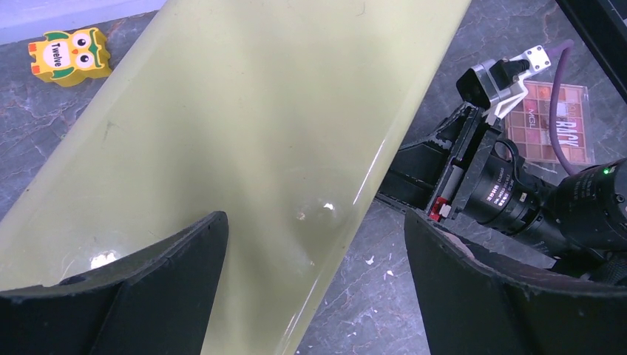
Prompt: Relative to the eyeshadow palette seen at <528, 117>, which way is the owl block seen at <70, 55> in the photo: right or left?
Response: Left

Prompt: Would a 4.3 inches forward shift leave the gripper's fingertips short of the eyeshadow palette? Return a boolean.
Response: True

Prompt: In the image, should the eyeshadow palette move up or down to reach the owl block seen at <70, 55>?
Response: Up

